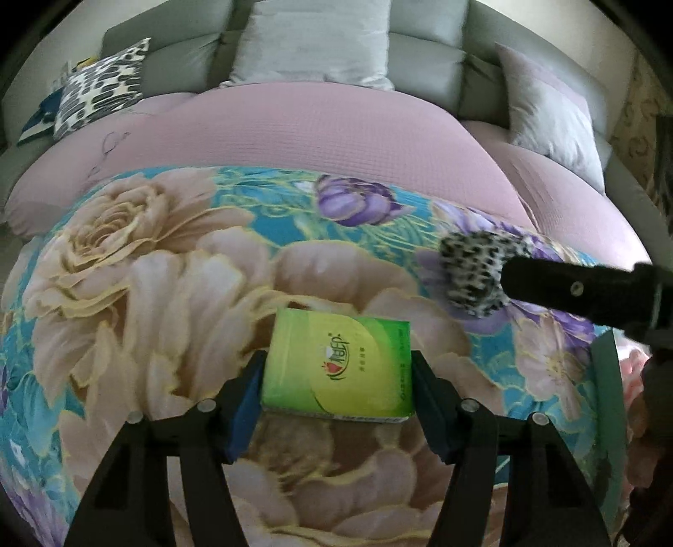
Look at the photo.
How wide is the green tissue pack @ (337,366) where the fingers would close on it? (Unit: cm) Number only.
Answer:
6.1
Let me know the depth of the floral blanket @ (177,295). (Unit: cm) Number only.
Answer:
13.1
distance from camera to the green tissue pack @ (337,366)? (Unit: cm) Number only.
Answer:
10.3
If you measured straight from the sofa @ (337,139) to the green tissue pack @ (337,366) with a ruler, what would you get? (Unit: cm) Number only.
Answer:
27.2
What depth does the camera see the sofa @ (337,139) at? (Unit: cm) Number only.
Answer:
27.4
